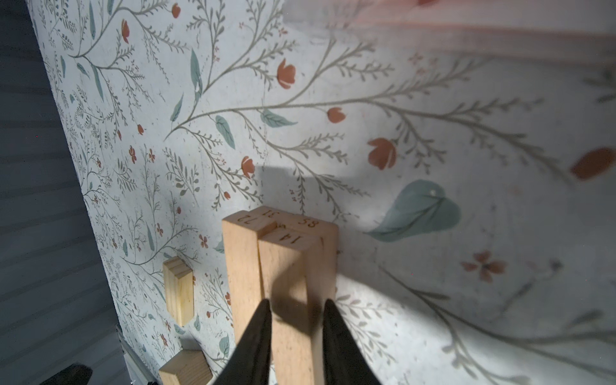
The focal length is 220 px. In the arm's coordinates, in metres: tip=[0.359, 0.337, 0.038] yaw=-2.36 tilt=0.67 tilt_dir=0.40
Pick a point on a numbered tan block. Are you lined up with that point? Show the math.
Numbered tan block: pixel (176, 271)
Going straight down, the gripper lands at: (294, 310)
Error right in the image ≈ -0.148 m
Error up in the image ≈ -0.047 m (measured parallel to the ground, though from here the point appears above the landing spot)
Image right, in the arm's axes = (cos(yaw), sin(yaw)) = (cos(-2.36), sin(-2.36)) = (-0.710, -0.704)
Image up, in the arm's axes = (-sin(yaw), cos(yaw)) = (0.704, -0.710)
Move = error right · image right + error up · image up = -0.148 · (-0.710, -0.704) + (-0.047) · (0.704, -0.710) = (0.072, 0.138) m
Goal = tip + move = (0.359, 0.337) + (0.072, 0.138) = (0.431, 0.475) m
Distance to move = √(0.072² + 0.138²) = 0.156 m
Lined up (within 0.02 m)? 0.156 ≥ 0.02, so no
